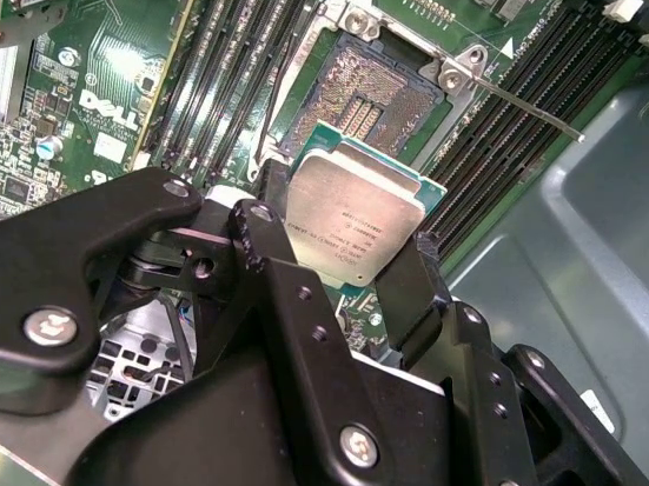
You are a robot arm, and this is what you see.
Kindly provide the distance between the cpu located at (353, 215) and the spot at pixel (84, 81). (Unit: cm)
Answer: 13.9 centimeters
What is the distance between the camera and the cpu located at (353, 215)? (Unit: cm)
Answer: 14.5 centimeters
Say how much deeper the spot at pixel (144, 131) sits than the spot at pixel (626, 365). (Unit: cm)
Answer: 2.3 centimeters
